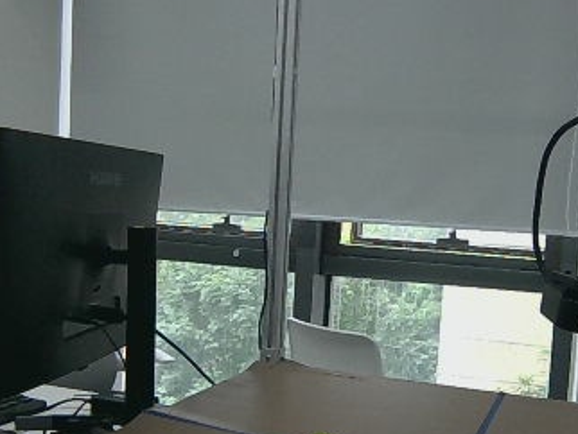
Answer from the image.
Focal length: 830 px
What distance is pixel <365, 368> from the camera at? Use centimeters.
Somewhere near 210 centimeters.

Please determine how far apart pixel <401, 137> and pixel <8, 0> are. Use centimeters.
Roughly 127 centimeters in a straight line.

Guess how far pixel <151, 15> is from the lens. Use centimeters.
The camera is 279 centimeters from pixel <151, 15>.

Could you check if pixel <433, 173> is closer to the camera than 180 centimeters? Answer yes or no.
no

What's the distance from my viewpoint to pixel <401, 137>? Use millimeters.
About 2551 millimeters from the camera.

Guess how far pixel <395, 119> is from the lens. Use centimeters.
Estimated at 255 centimeters.

